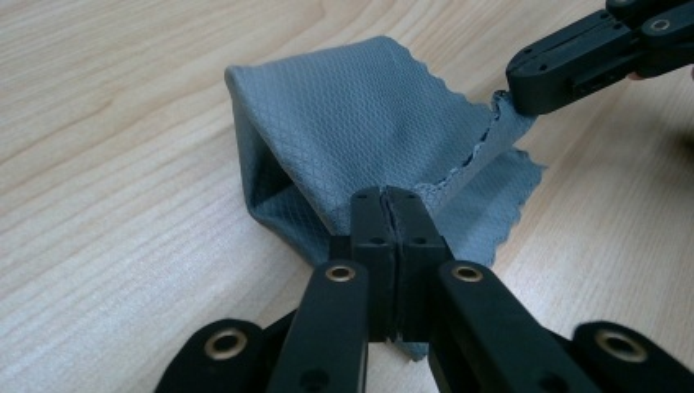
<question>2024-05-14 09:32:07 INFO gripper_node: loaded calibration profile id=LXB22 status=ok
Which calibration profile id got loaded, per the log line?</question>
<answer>LXB22</answer>
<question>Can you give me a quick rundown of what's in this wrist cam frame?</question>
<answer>A blue-grey cloth lies folded over on a light wood-grain surface. Black gripper fingers at the bottom of the frame are at the cloth, and another black gripper-like part reaches in from the upper right to touch its edge.</answer>
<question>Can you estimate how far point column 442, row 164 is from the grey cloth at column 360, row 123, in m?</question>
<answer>approx 0.037 m</answer>
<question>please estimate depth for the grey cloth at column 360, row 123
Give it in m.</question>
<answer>Approximately 0.120 m.</answer>
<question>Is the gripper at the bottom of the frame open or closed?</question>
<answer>It's closed, with the finger tips together.</answer>
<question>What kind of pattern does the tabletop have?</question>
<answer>Light wood grain</answer>
